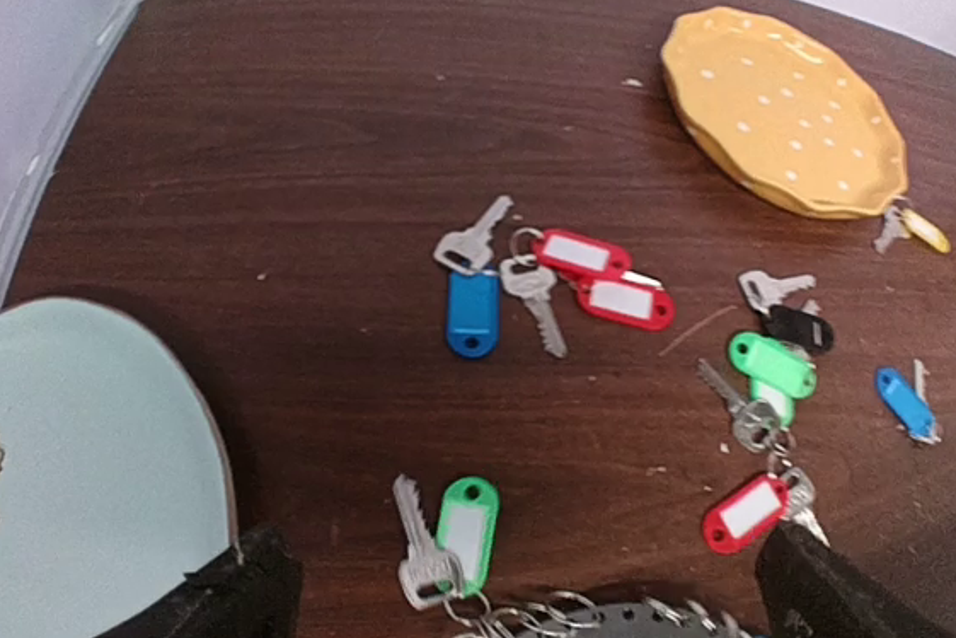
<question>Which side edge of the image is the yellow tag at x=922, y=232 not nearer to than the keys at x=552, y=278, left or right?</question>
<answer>left</answer>
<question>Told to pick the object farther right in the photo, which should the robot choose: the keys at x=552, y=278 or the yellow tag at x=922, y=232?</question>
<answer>the yellow tag</answer>
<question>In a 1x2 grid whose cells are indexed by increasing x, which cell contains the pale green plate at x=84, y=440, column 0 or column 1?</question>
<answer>column 0</answer>
